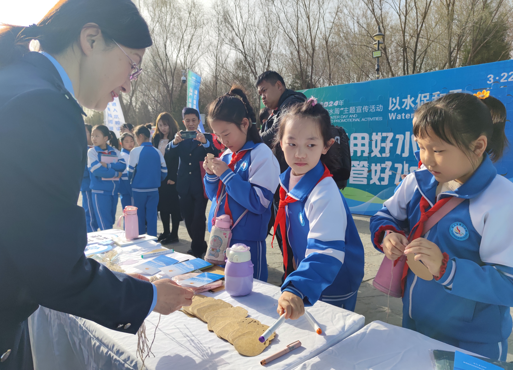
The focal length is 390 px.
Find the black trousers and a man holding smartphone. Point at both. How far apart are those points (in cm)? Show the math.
Black trousers: pixel (195, 220), depth ≈ 391.7 cm
Man holding smartphone: pixel (192, 177), depth ≈ 396.1 cm
Gap across the image ≈ 43.5 cm
Depth gap = 396.1 − 391.7 = 4.4 cm
Distance = √(gap across the image² + depth gap²) = √(43.5² + 4.4²) = 43.7 cm
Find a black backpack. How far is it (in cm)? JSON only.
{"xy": [341, 156], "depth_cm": 284.4}
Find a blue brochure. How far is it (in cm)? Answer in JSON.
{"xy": [184, 267], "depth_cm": 188.1}
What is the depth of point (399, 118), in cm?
496.0
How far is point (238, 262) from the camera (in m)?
1.586
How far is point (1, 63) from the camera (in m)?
1.105
